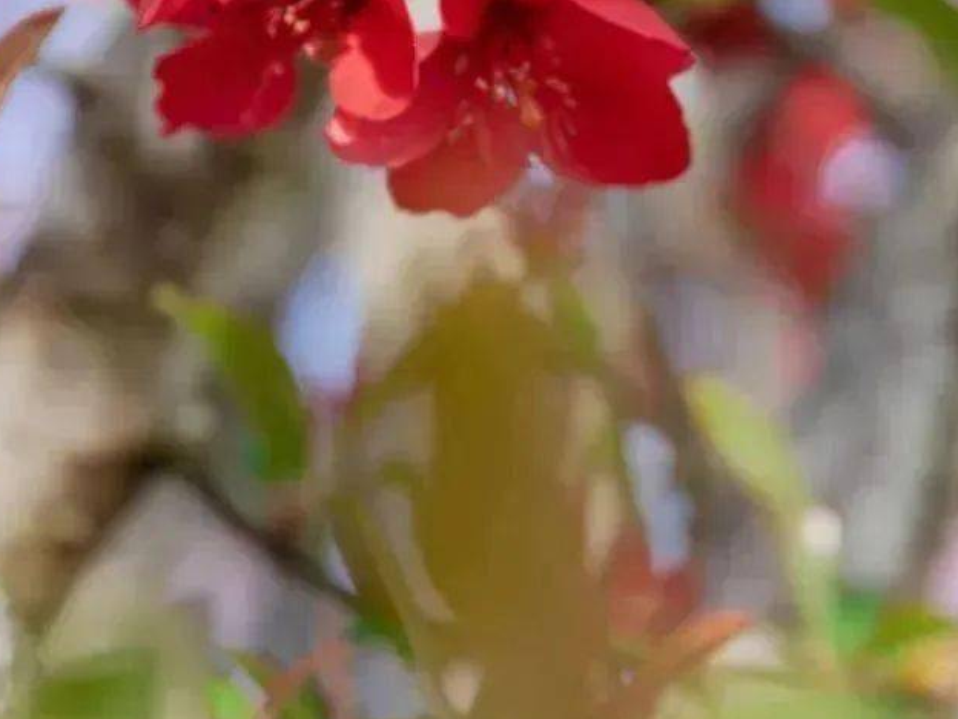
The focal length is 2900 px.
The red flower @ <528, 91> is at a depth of 13 inches.
